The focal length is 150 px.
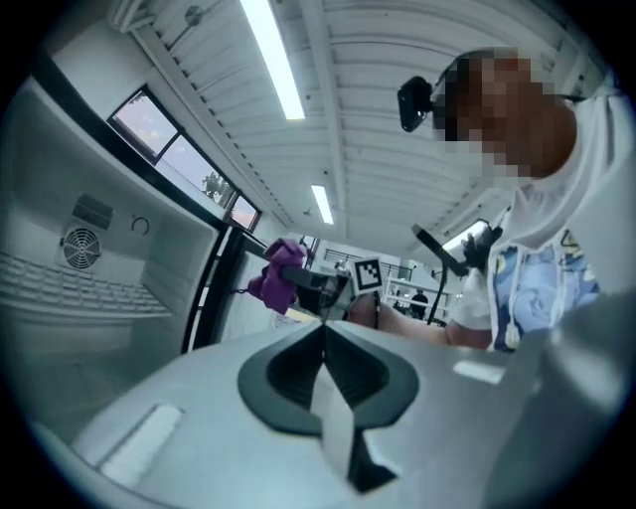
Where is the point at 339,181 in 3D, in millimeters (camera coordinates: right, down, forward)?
(290, -946, 1965)

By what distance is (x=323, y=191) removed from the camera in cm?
202.6

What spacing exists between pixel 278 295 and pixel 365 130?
1.772 meters

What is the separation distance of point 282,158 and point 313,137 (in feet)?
2.257

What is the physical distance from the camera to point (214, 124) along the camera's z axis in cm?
149.3

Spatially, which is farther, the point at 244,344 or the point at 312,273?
the point at 312,273

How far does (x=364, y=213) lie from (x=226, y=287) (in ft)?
9.485

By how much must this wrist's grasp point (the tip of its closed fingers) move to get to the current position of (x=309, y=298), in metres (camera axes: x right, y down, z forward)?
(-0.026, 0.045, 0.182)

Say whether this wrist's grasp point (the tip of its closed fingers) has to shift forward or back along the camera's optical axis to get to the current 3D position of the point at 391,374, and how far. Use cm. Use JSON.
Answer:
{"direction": "back", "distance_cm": 6.1}

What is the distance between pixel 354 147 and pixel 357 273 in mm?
1823

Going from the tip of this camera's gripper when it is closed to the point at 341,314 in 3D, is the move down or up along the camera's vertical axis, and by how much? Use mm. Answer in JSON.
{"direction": "down", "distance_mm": 64}

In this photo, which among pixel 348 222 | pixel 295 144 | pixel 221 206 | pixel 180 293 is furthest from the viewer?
pixel 348 222

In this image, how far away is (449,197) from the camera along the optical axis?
1.655 metres

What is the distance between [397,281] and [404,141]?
9.520 feet

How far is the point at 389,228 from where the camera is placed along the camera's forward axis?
3.038 metres

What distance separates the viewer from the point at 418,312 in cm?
297.3

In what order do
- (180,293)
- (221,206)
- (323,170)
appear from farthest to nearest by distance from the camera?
(221,206) → (323,170) → (180,293)

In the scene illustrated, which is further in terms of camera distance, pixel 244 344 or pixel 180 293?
pixel 180 293

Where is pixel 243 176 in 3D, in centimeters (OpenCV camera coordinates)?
(-134.3, -132.5, 240.2)

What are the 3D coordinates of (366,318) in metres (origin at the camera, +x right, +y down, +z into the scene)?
(0.091, 0.132, 0.266)

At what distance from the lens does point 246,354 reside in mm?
61

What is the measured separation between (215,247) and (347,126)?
1.738m

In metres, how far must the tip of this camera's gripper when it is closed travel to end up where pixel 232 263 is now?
0.221

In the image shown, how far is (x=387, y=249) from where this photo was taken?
388.8 centimetres

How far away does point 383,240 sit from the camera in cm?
368.6

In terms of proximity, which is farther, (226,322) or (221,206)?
(221,206)

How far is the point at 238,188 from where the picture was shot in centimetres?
278.5
